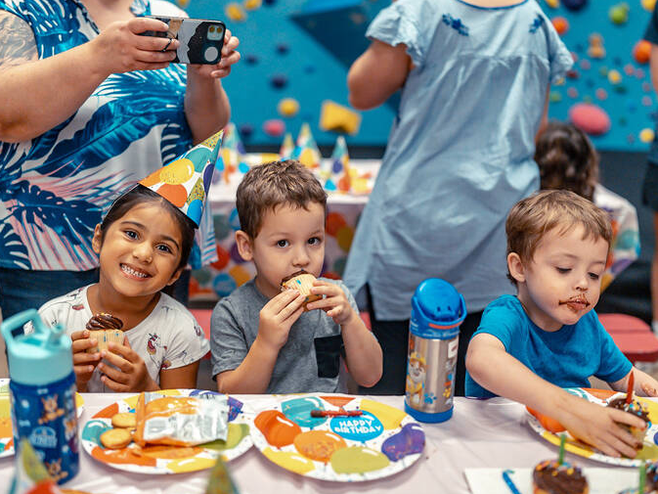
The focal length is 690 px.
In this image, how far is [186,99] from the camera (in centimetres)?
168

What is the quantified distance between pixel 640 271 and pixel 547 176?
70.7 inches

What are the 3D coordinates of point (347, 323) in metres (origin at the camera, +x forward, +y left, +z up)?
(1.42, -0.04, -0.16)

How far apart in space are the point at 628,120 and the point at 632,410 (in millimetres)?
6486

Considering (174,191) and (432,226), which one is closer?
(174,191)

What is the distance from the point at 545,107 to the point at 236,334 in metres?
1.28

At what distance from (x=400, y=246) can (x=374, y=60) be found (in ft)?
1.82

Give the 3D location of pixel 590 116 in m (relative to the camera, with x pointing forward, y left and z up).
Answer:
(6.85, -2.61, 1.30)

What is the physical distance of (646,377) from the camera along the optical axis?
1.44m

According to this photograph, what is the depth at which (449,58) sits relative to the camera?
1943mm

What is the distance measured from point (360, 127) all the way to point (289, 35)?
3.72ft

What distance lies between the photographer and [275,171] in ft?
4.99

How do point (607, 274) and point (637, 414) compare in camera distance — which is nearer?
point (637, 414)

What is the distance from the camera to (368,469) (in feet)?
3.41

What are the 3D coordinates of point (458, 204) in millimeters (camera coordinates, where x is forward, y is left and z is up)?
(2041, -384, 125)

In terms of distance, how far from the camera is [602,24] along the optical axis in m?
6.69

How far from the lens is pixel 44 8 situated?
4.99ft

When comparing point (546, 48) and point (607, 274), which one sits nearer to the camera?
point (546, 48)

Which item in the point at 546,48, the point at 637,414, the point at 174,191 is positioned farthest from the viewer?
the point at 546,48

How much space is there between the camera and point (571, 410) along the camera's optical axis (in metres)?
1.14

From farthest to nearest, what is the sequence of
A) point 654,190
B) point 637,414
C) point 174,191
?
point 654,190 → point 174,191 → point 637,414

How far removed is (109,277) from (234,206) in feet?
5.03

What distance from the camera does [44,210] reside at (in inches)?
62.5
